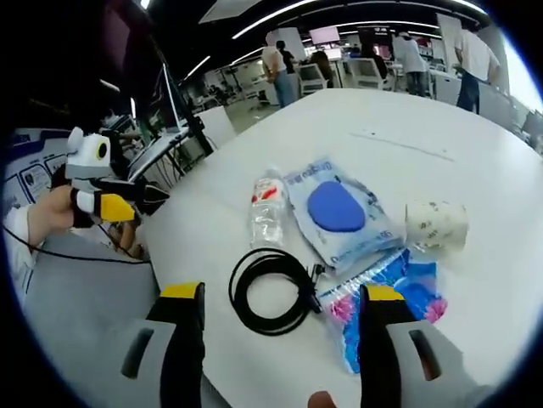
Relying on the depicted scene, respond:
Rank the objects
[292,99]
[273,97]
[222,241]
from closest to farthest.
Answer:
1. [222,241]
2. [292,99]
3. [273,97]

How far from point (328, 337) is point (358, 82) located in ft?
9.73

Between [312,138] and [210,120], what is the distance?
5.850ft

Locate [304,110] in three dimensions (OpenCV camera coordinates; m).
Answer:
(0.106, -0.413, 0.680)

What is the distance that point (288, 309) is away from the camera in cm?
18.6

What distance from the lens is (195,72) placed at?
3.82 metres

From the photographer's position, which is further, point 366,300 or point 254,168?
point 254,168

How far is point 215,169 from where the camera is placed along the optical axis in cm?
52.5

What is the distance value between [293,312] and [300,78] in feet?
10.18

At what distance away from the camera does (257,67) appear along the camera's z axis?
4.28 meters

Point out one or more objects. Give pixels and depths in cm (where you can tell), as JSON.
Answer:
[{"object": "white table", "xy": [475, 136]}, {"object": "blue disc", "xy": [337, 208], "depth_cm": 26.3}]

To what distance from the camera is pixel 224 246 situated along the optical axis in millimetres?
294

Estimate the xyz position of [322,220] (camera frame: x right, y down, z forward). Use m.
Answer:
(0.063, 0.020, 0.256)

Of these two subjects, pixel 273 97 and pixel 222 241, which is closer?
pixel 222 241

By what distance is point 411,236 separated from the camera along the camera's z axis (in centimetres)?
16.7

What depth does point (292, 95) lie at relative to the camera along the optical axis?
7.728ft

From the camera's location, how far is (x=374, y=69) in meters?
1.59

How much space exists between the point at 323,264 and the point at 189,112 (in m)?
0.72
